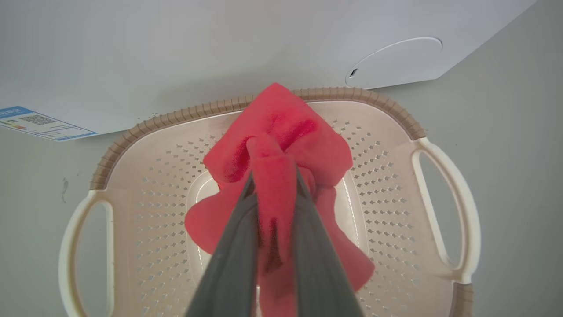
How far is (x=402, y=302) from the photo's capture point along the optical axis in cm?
19.8

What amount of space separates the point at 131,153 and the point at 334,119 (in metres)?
0.204

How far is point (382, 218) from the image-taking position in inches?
9.91

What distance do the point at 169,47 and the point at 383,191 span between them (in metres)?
0.259

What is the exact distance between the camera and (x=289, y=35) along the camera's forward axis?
0.623 ft

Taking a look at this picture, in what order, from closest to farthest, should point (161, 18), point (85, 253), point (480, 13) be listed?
point (161, 18) → point (480, 13) → point (85, 253)

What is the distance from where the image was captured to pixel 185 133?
222 millimetres

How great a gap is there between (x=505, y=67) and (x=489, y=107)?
0.310 feet

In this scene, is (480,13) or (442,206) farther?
(442,206)

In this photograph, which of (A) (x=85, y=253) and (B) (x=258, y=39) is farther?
(A) (x=85, y=253)

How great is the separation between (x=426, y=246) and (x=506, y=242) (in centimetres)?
24.2

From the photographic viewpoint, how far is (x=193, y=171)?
0.997 ft

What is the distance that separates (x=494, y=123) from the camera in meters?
0.348

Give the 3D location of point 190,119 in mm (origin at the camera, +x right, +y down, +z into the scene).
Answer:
(-89, -31, 209)

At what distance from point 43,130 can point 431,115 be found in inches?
22.76

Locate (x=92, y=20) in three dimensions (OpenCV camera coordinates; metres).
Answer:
(-0.132, -0.091, 0.143)

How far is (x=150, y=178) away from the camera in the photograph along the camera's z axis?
239mm

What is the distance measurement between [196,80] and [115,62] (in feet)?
0.236

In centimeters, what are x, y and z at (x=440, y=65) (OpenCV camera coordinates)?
(21.5, -11.7, 28.9)

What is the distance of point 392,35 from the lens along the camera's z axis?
0.212 metres

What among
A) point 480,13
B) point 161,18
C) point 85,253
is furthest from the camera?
point 85,253

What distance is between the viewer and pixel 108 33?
6.14 inches

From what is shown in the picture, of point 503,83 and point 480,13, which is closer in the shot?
point 480,13
